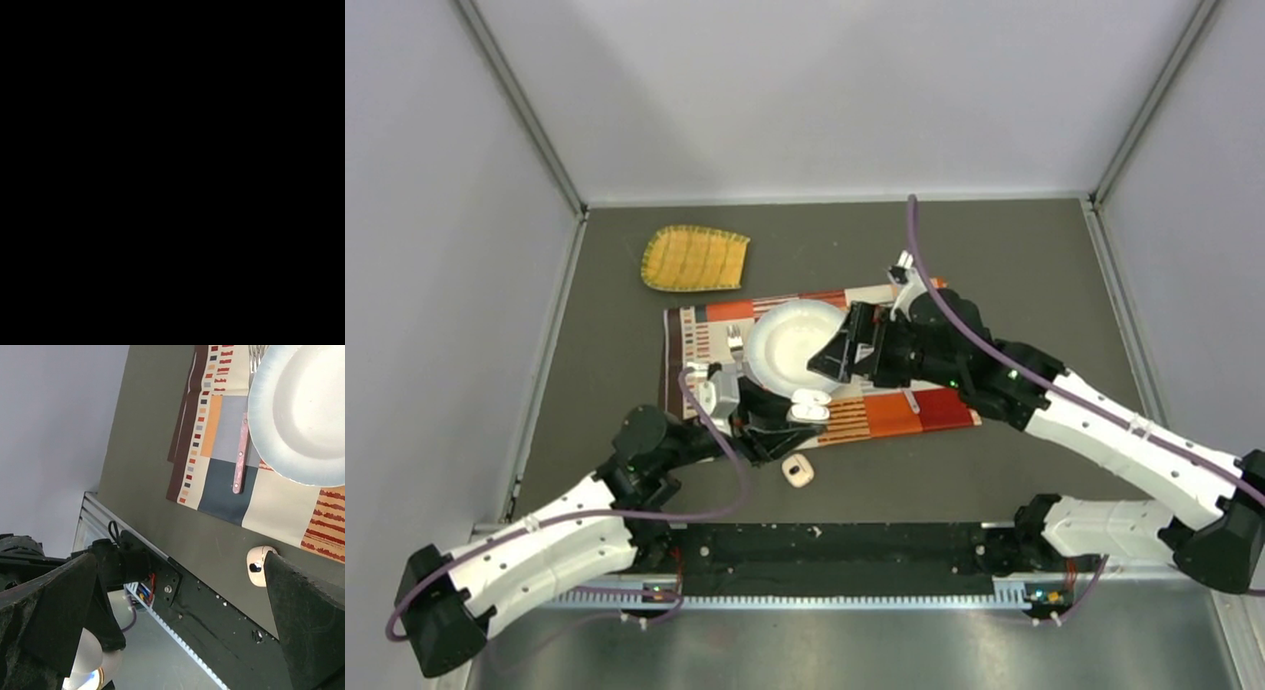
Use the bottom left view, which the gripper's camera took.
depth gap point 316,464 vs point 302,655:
8.0 inches
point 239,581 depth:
16.4 inches
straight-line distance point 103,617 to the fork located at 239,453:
11.9 inches
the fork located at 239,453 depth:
16.0 inches
